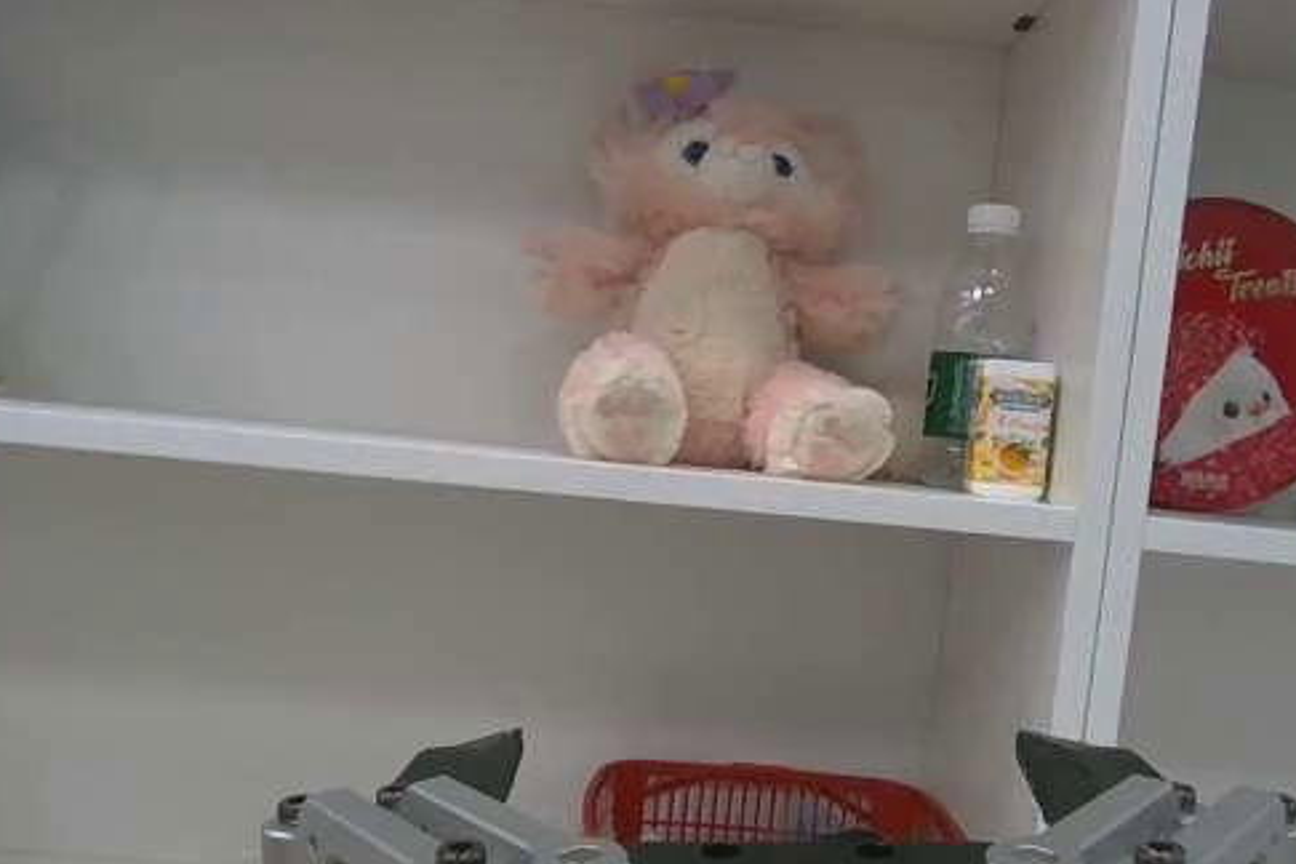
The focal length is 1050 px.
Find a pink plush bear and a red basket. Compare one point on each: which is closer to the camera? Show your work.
Pink plush bear: at (737, 196), depth ≈ 65.9 cm
Red basket: at (636, 798), depth ≈ 77.5 cm
Depths: 65.9 < 77.5
Closer: pink plush bear
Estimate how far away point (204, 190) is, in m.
0.75
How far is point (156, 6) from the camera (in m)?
0.73
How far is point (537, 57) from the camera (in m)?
0.75
